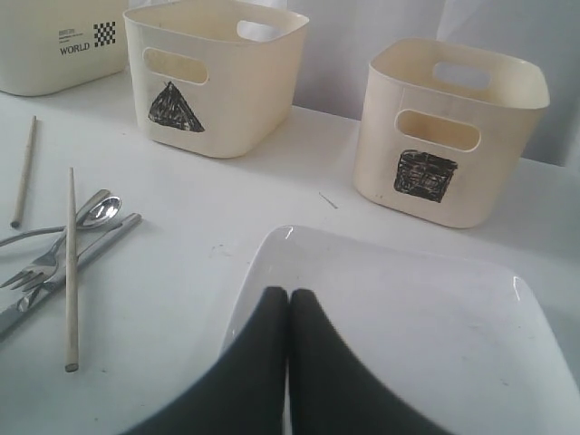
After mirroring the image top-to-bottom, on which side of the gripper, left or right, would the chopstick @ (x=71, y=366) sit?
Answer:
Left.
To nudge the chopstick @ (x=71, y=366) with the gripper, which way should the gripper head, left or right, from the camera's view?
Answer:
Left.
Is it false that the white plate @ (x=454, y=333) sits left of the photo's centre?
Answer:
Yes.
